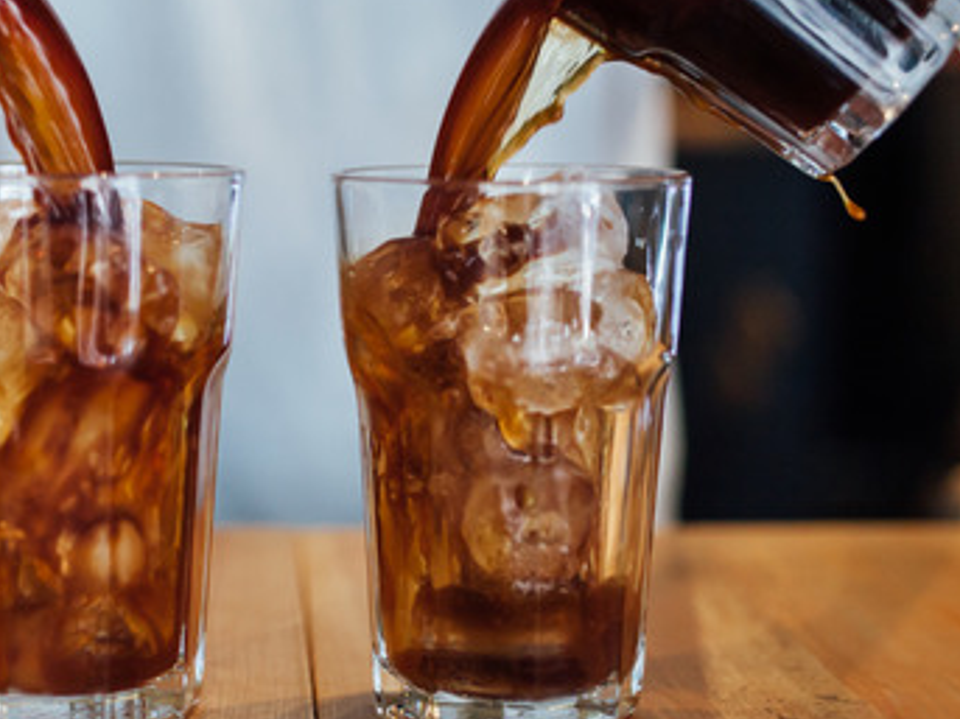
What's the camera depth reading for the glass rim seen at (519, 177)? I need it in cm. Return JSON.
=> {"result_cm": 65.9}
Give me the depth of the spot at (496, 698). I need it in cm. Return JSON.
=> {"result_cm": 64.4}
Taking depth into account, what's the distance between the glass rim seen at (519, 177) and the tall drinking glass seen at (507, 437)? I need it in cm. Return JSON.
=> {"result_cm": 6.9}
